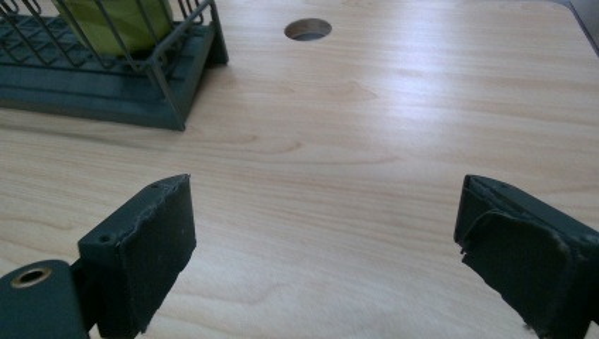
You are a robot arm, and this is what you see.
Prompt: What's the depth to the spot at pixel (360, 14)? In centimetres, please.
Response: 33.2

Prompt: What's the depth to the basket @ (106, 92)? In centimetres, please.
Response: 24.5

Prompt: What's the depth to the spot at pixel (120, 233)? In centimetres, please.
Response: 6.3

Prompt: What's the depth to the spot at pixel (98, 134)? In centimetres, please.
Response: 24.2

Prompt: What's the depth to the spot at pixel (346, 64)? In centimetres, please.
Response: 27.4

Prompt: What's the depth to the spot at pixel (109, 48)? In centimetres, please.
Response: 21.1

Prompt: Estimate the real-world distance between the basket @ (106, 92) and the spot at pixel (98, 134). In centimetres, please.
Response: 3.5

